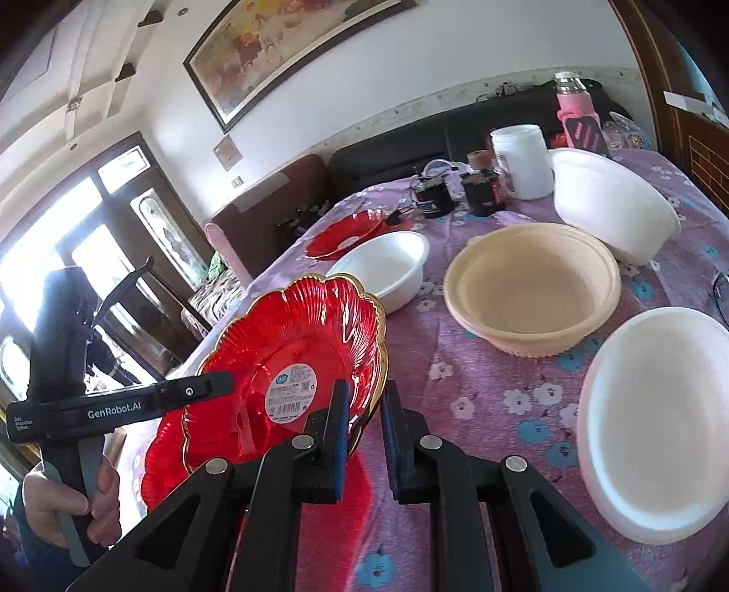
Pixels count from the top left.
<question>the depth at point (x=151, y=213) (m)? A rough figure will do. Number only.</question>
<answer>2.4</answer>
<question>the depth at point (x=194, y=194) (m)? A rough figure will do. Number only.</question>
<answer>2.7</answer>
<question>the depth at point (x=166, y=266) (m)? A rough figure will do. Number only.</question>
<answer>2.6</answer>
